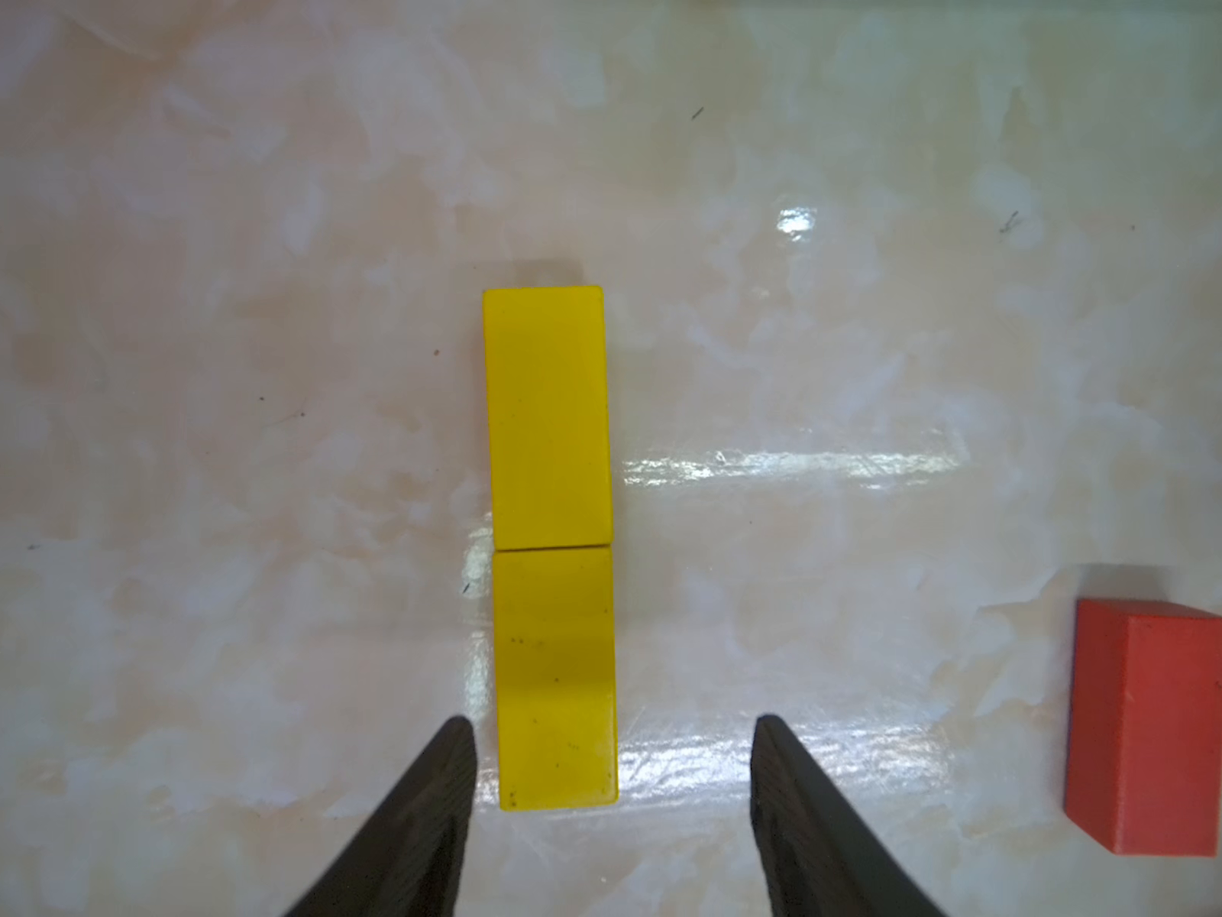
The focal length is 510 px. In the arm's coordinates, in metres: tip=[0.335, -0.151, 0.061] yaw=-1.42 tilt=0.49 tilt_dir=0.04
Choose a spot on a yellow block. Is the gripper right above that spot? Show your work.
Yellow block: pixel (557, 675)
Going straight down, the gripper lands at: (612, 668)
Offset right in the picture ≈ -0.013 m
Offset up in the picture ≈ -0.001 m
Picture right, in the arm's axes = (cos(yaw), sin(yaw)) = (cos(-1.42), sin(-1.42)) = (0.150, -0.989)
Picture up, in the arm's axes = (-sin(yaw), cos(yaw)) = (0.989, 0.150)
Move = offset right × picture right + offset up × picture up = -0.013 × (0.150, -0.989) + (-0.001) × (0.989, 0.150) = (-0.003, 0.013) m
Goal = tip + move = (0.335, -0.151) + (-0.003, 0.013) = (0.332, -0.138) m
Distance to move = √((-0.003)² + 0.013²) = 0.013 m
Lined up (within 0.02 m)? 0.013 < 0.02, so yes
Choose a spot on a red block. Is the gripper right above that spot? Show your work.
Red block: pixel (1147, 730)
Going straight down, the gripper lands at: (612, 668)
Offset right in the picture ≈ 0.140 m
Offset up in the picture ≈ -0.019 m
Picture right, in the arm's axes = (cos(yaw), sin(yaw)) = (cos(-1.42), sin(-1.42)) = (0.150, -0.989)
Picture up, in the arm's axes = (-sin(yaw), cos(yaw)) = (0.989, 0.150)
Move = offset right × picture right + offset up × picture up = 0.140 × (0.150, -0.989) + (-0.019) × (0.989, 0.150) = (0.002, -0.141) m
Goal = tip + move = (0.335, -0.151) + (0.002, -0.141) = (0.337, -0.292) m
Distance to move = √(0.002² + (-0.141)²) = 0.141 m
Lined up (within 0.02 m)? 0.141 ≥ 0.02, so no
